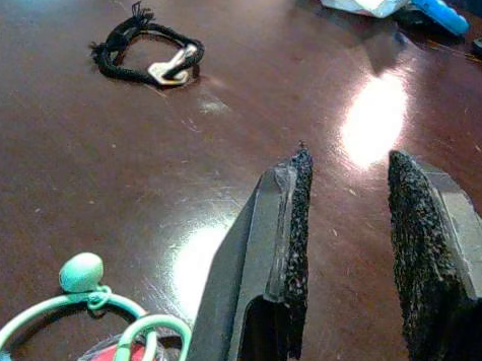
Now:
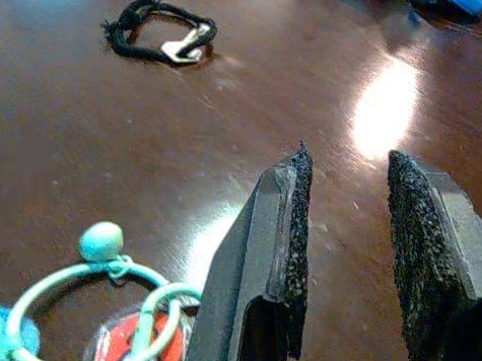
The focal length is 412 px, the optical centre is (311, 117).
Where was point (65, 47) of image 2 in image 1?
[51, 68]
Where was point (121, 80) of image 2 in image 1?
[106, 103]
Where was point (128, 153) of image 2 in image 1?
[111, 179]
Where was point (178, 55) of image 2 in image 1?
[164, 77]
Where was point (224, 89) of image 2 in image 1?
[209, 112]
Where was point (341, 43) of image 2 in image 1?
[327, 64]
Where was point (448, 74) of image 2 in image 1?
[430, 97]
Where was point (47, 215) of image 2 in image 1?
[27, 244]
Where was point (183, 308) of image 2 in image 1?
[160, 340]
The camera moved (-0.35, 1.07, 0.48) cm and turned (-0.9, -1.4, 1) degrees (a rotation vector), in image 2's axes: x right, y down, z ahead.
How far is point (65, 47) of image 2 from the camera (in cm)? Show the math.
Same point in image 1: (51, 68)
Lens distortion: small
Corrected for the turn = (51, 68) rotated by (0.9, 1.4, -1) degrees = (64, 67)
Shift in y = 67 - 47 = 20 px
Pixels from centre = 67 - 117 = -50 px
Depth = (focal length * move down - pixels from centre * move ahead) / shift = (412 * 1.07 - (-50) * 0.48) / 20 = (440.84 - (-24)) / 20 = 464.84 / 20 = 23.2 cm
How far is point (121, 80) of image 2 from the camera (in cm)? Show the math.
Same point in image 1: (106, 103)
Lens distortion: small
Corrected for the turn = (106, 103) rotated by (0.9, 1.4, -1) degrees = (118, 100)
Shift in y = 100 - 80 = 20 px
Pixels from centre = 100 - 117 = -17 px
Depth = (focal length * move down - pixels from centre * move ahead) / shift = (412 * 1.07 - (-17) * 0.48) / 20 = (440.84 - (-8.16)) / 20 = 449 / 20 = 22.4 cm
